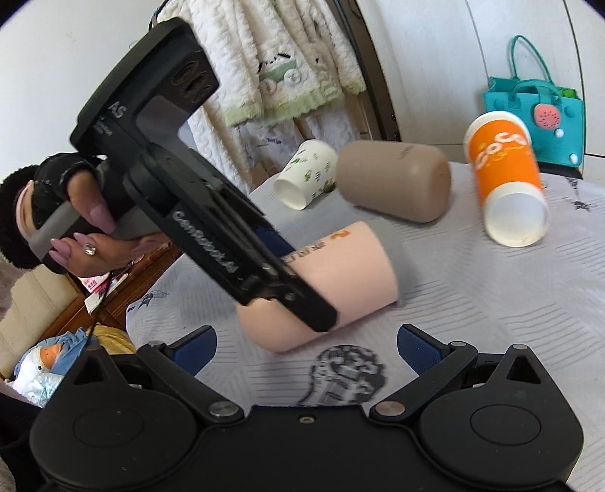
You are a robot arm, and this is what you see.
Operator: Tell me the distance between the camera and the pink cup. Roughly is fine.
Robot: 7 inches, roughly.
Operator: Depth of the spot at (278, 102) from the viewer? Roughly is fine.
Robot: Somewhere near 27 inches.
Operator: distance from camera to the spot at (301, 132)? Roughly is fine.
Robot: Somewhere near 49 inches.
